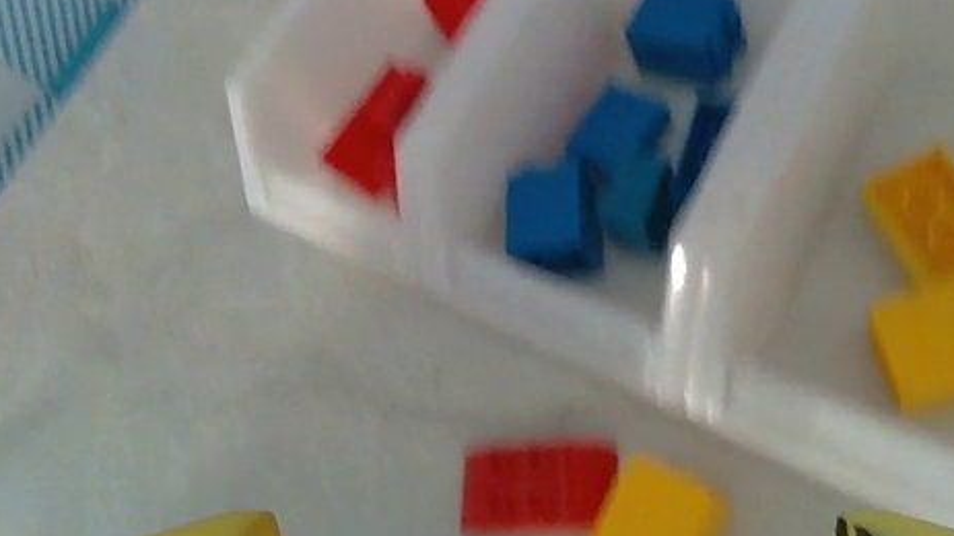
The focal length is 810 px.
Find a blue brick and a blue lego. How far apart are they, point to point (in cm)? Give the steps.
Blue brick: at (627, 120), depth ~ 35.0 cm
Blue lego: at (555, 233), depth ~ 32.2 cm
Offset across the image ~ 5.9 cm
Depth offset = 35.0 - 32.2 = 2.8 cm
Total distance = sqrt(offset across the image**2 + depth offset**2) = sqrt(5.9**2 + 2.8**2) = 6.5 cm
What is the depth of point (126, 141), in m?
0.517
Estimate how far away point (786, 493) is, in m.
0.282
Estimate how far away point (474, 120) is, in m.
0.315
